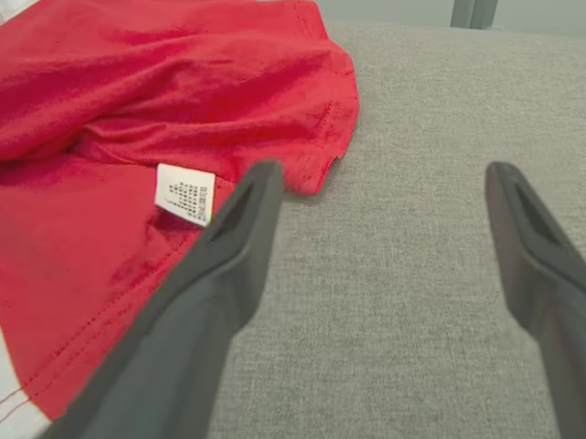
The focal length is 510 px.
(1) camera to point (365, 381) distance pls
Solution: Approximately 19.3 cm.
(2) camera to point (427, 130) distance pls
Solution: Approximately 29.1 cm.
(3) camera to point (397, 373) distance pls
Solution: Approximately 19.4 cm.
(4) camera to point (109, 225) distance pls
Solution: Approximately 21.2 cm.
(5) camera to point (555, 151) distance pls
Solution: Approximately 27.6 cm.
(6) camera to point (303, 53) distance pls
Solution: Approximately 29.7 cm.
